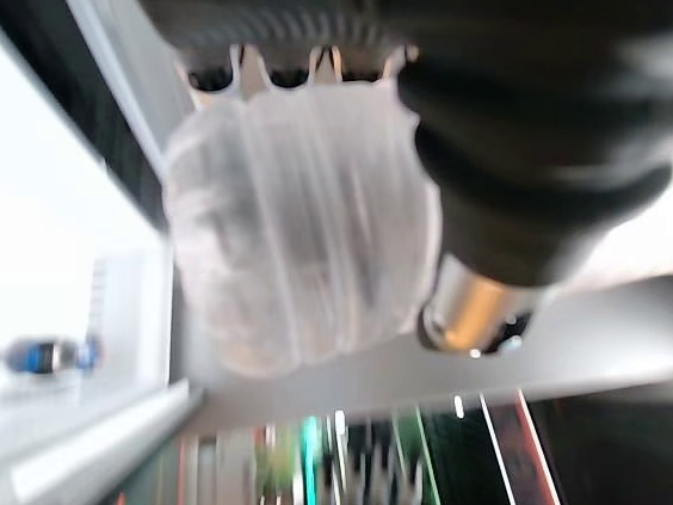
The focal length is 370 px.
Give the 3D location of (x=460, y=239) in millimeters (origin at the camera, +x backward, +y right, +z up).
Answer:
(-81, 27, 3)

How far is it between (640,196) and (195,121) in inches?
4.14

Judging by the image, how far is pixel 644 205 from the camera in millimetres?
62

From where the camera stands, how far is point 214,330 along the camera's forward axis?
11.3 centimetres

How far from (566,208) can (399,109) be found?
6.5cm

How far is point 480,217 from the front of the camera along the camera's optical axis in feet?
0.24

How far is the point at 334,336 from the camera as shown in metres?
0.12

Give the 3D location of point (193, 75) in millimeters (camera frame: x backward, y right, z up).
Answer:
(-113, -40, 50)

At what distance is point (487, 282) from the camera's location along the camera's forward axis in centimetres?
8.7

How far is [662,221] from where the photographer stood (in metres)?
0.19

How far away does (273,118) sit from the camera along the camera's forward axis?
0.11m

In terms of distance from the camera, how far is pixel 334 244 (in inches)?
4.23

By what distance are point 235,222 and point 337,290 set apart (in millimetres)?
36

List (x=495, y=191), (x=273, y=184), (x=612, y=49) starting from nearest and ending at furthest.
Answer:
(x=612, y=49), (x=495, y=191), (x=273, y=184)

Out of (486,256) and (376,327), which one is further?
(376,327)

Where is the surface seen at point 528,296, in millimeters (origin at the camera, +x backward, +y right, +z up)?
(-86, 45, -10)

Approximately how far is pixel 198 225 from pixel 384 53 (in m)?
0.07

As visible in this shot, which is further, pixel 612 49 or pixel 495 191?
pixel 495 191

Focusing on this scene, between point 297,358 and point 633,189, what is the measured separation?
99 mm

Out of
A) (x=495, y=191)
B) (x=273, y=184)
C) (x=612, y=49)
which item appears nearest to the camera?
(x=612, y=49)

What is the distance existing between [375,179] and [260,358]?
0.07 meters

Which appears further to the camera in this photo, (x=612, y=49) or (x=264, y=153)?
(x=264, y=153)

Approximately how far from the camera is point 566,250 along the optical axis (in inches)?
2.78
